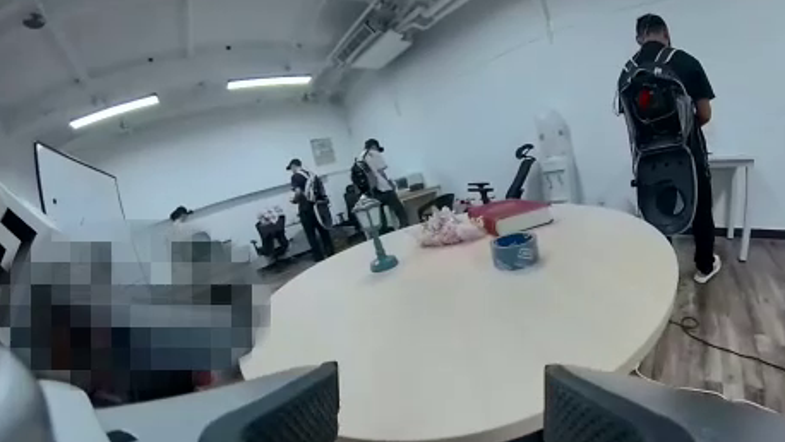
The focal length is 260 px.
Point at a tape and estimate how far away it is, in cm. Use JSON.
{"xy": [516, 250], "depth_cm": 46.1}
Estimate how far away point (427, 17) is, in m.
2.640
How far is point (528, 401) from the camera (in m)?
0.199
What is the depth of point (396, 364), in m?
0.298
